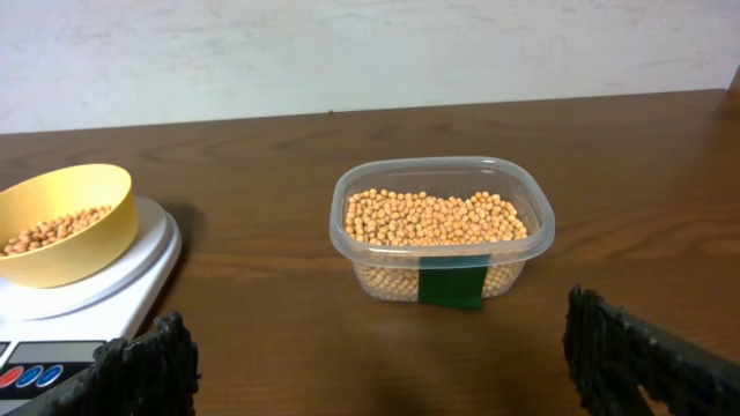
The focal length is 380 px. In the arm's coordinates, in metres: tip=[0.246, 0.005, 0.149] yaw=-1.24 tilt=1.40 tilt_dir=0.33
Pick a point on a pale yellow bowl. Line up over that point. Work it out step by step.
Pale yellow bowl: pixel (75, 188)
Going straight down, the gripper lands: below the image
Error right in the image ≈ -0.269 m
Error up in the image ≈ 0.228 m
Image right, in the arm's axes = (cos(yaw), sin(yaw)) = (cos(-1.24), sin(-1.24)) = (0.325, -0.946)
Image up, in the arm's axes = (-sin(yaw), cos(yaw)) = (0.946, 0.325)
Move = error right × image right + error up × image up = -0.269 × (0.325, -0.946) + 0.228 × (0.946, 0.325) = (0.128, 0.329) m
Target = tip + move = (0.246, 0.005) + (0.128, 0.329) = (0.374, 0.334) m
Length of the move = √(0.128² + 0.329²) = 0.353 m
Already lined up (within 0.02 m)? 0.353 ≥ 0.02, so no
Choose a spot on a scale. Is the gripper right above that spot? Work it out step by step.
Scale: pixel (60, 321)
Going straight down, the gripper lands: below the image
Error right in the image ≈ -0.233 m
Error up in the image ≈ 0.119 m
Image right, in the arm's axes = (cos(yaw), sin(yaw)) = (cos(-1.24), sin(-1.24)) = (0.325, -0.946)
Image up, in the arm's axes = (-sin(yaw), cos(yaw)) = (0.946, 0.325)
Move = error right × image right + error up × image up = -0.233 × (0.325, -0.946) + 0.119 × (0.946, 0.325) = (0.037, 0.259) m
Target = tip + move = (0.246, 0.005) + (0.037, 0.259) = (0.283, 0.264) m
Length of the move = √(0.037² + 0.259²) = 0.262 m
Lined up (within 0.02 m)? 0.262 ≥ 0.02, so no
